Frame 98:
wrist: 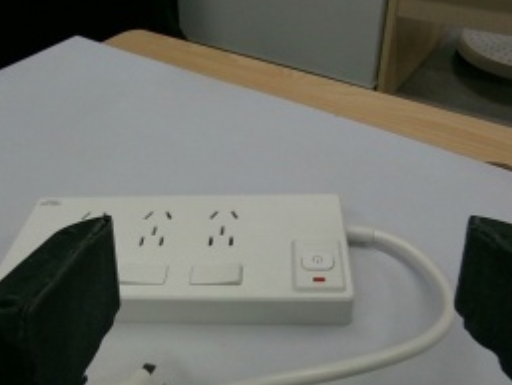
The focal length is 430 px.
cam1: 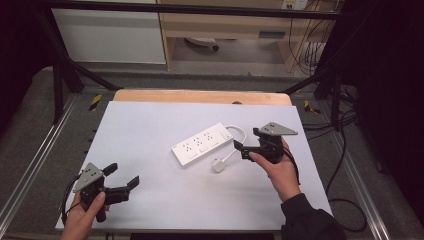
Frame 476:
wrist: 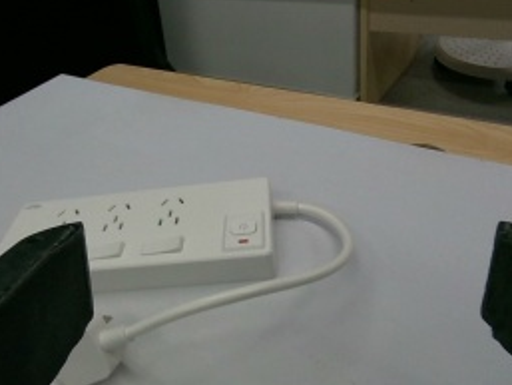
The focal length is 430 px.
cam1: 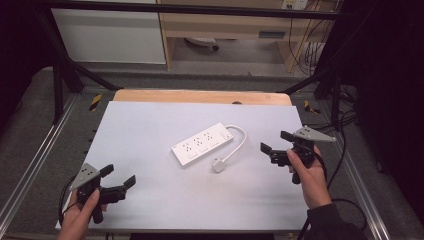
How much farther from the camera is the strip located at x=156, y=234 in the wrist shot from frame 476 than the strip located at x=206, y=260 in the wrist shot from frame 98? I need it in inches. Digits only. 2.3
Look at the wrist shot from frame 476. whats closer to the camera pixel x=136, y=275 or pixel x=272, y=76 pixel x=136, y=275
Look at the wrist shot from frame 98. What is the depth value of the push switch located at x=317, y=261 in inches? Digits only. 9.7
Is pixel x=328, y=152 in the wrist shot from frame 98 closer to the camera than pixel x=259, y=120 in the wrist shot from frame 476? Yes.
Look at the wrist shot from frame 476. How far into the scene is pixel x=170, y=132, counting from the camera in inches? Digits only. 19.0
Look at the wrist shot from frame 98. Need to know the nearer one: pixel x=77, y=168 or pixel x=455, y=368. pixel x=455, y=368
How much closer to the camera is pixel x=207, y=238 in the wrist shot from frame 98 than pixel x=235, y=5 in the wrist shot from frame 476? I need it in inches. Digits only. 50.7
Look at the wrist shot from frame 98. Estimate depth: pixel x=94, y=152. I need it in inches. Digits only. 15.3
